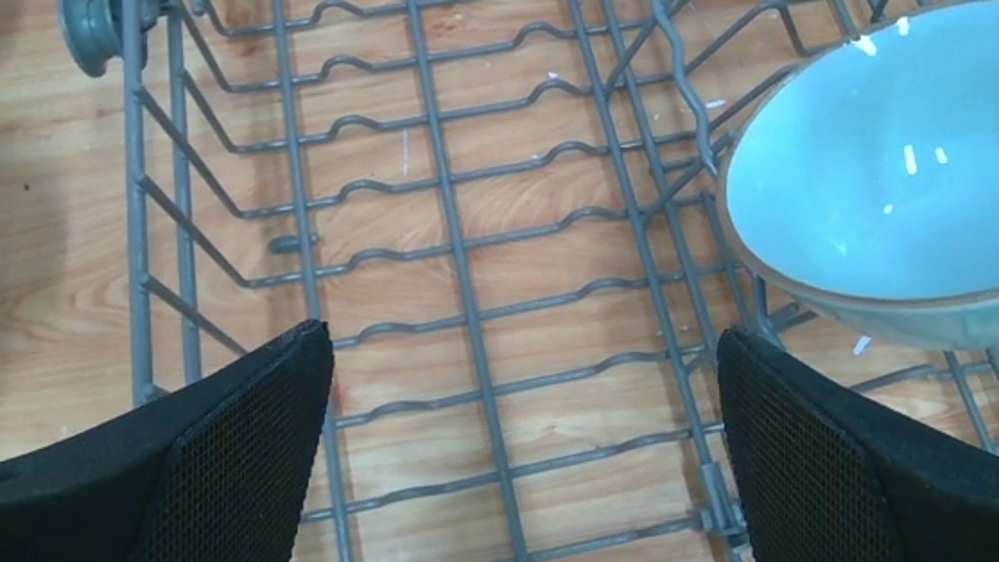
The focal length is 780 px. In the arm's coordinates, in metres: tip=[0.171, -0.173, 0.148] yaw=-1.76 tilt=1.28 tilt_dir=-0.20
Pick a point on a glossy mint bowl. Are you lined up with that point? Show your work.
Glossy mint bowl: at (938, 209)
Where the gripper would land if it went straight down: (510, 449)
Gap right in the image ≈ 0.123 m
Gap up in the image ≈ 0.060 m
Image right, in the arm's axes = (cos(yaw), sin(yaw)) = (cos(-1.76), sin(-1.76)) = (-0.188, -0.982)
Image up, in the arm's axes = (-sin(yaw), cos(yaw)) = (0.982, -0.188)
Move = gap right * image right + gap up * image up = 0.123 * (-0.188, -0.982) + 0.060 * (0.982, -0.188) = (0.036, -0.132) m
Target = tip + move = (0.171, -0.173) + (0.036, -0.132) = (0.207, -0.305) m
Distance to move = sqrt(0.036^2 + (-0.132)^2) = 0.137 m
Lined up (within 0.02 m)? 0.137 >= 0.02, so no
